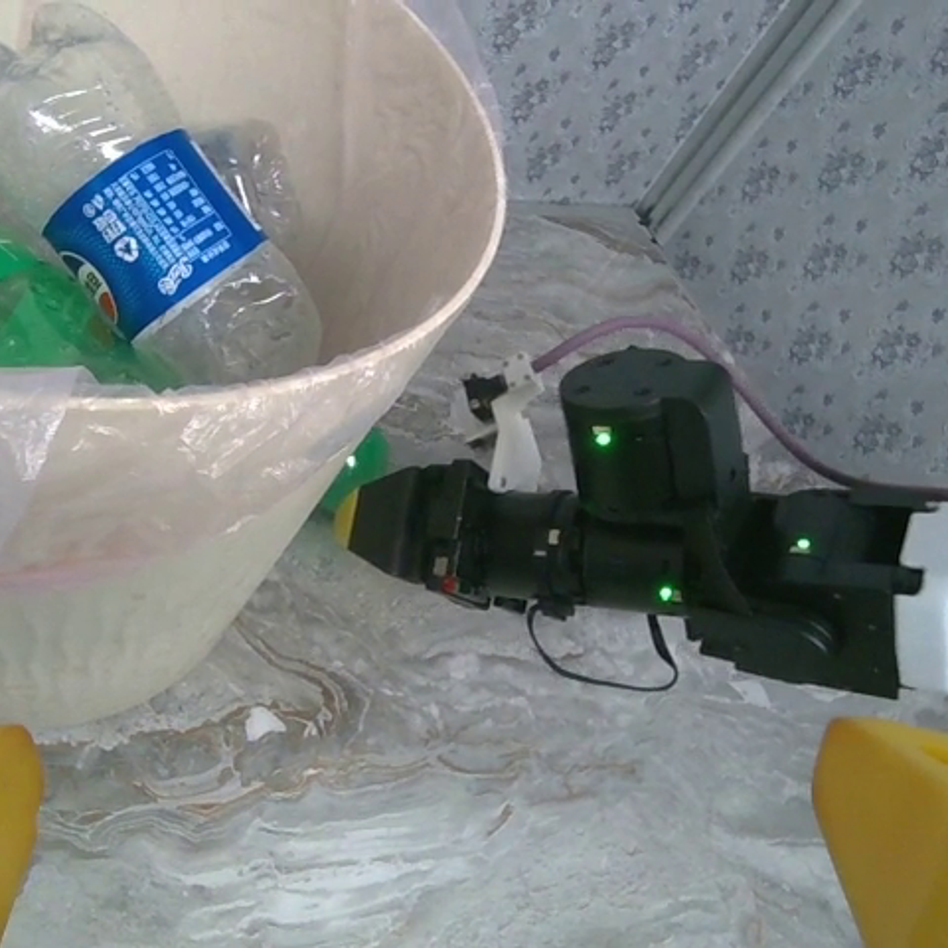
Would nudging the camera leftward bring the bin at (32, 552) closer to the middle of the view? yes
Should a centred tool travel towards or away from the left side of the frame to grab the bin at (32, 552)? towards
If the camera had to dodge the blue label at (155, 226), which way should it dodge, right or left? right
